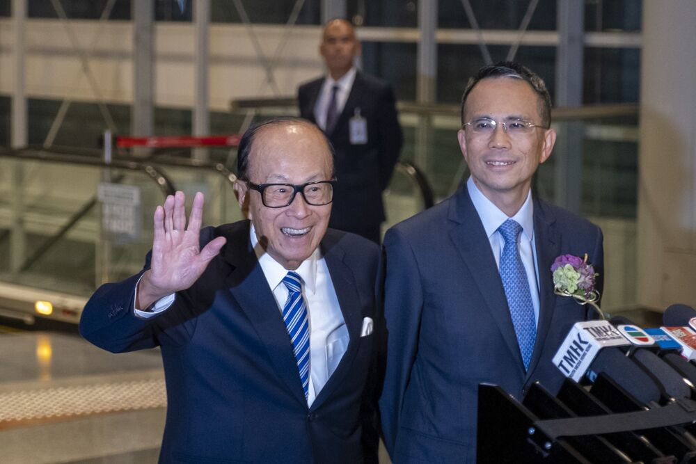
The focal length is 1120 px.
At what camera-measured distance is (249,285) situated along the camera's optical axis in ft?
7.37

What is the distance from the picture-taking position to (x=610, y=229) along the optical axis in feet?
25.9

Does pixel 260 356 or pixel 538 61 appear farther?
pixel 538 61

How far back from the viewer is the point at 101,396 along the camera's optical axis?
13.9 feet

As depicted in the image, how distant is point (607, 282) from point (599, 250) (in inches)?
196

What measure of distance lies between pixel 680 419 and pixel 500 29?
8843 mm

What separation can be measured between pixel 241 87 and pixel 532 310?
1002 cm

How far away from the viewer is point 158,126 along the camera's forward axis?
509 inches

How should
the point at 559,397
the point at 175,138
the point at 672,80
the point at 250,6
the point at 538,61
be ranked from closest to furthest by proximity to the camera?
the point at 559,397
the point at 672,80
the point at 175,138
the point at 538,61
the point at 250,6

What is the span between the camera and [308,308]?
229 centimetres

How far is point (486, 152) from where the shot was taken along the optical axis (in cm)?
238

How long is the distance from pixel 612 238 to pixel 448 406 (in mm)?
5632

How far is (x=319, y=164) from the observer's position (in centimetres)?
224

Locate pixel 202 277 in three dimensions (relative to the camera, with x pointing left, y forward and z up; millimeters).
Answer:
(295, 2256, -93)

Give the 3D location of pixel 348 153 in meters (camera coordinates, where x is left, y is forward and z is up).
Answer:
(0.00, 6.05, 0.43)

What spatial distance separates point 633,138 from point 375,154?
2.73 m

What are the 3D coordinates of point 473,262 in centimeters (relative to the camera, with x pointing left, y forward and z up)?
(-27, 239, -7)

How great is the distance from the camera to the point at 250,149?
7.42ft

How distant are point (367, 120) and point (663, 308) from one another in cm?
238

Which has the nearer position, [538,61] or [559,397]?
[559,397]

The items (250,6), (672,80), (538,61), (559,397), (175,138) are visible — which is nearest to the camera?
(559,397)

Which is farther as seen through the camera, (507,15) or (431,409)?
(507,15)

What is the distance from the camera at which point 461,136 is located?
2463mm
